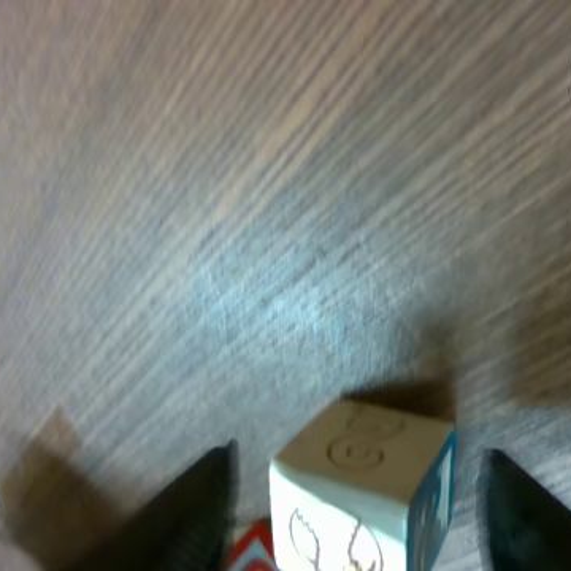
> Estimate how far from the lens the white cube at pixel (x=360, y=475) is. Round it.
9 cm.
